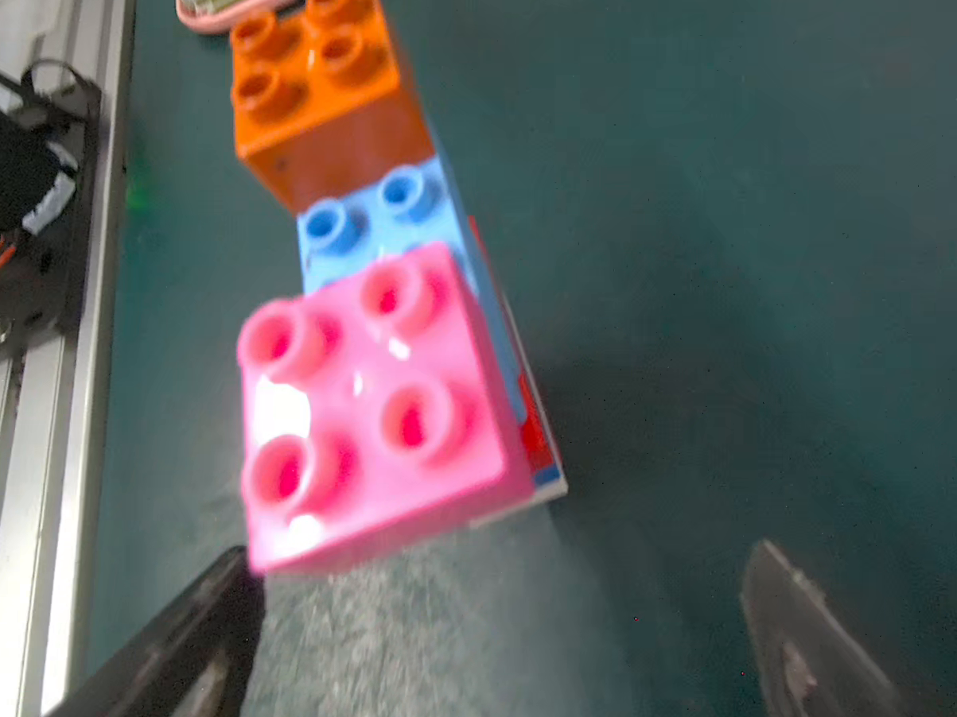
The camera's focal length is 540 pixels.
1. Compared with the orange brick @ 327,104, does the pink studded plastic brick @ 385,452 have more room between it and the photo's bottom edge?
No.
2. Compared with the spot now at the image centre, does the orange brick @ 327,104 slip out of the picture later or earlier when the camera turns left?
Later.
